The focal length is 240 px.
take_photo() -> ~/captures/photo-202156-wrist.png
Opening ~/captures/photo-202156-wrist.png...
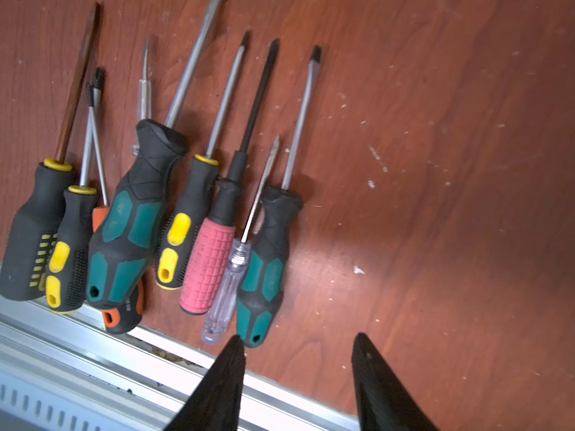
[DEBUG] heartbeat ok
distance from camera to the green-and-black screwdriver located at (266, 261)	15 cm
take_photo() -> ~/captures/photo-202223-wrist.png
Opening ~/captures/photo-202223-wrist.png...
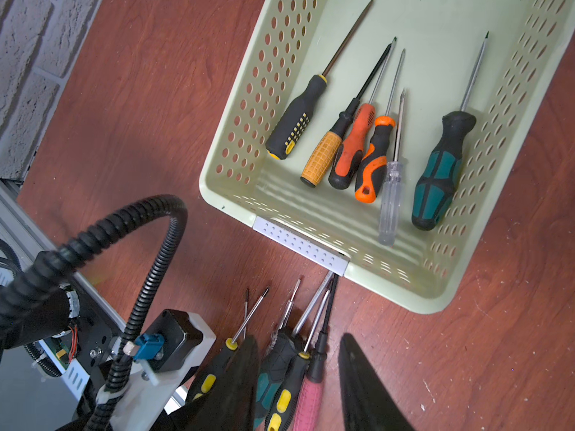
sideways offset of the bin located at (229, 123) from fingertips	6 cm to the left
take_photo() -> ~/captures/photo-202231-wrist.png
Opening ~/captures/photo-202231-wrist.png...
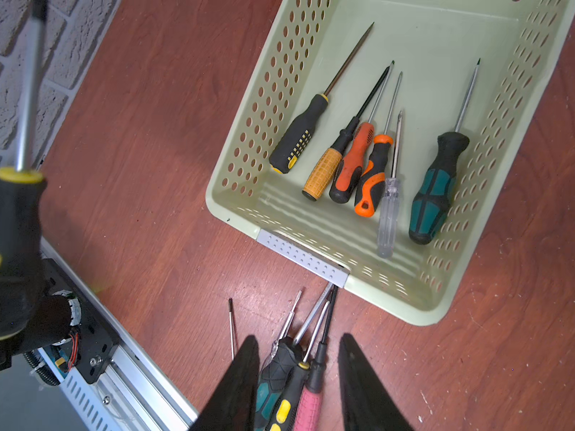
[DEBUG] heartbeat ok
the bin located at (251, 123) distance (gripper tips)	20 cm
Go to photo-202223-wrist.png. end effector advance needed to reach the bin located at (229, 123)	17 cm
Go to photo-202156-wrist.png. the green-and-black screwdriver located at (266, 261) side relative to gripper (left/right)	Left
